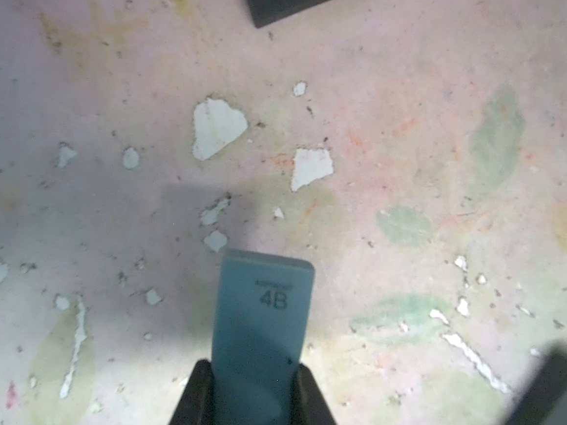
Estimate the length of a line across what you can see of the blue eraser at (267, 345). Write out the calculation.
Real size: about 2.2 cm
Edges: (213, 337), (301, 350)
Size in pixels = sqrt((301 - 213)^2 + (350 - 337)^2) = 89 px
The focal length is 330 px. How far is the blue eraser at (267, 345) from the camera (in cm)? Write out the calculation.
Depth = focal length * real size / size in pixels = 330 * 2.2 / 89 = 8.2 cm
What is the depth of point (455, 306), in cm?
11.7
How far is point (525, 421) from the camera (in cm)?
11.8
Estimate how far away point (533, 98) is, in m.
0.108
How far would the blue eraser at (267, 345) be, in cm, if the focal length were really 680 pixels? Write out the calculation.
Depth = focal length * real size / size in pixels = 680 * 2.2 / 89 = 16.8 cm
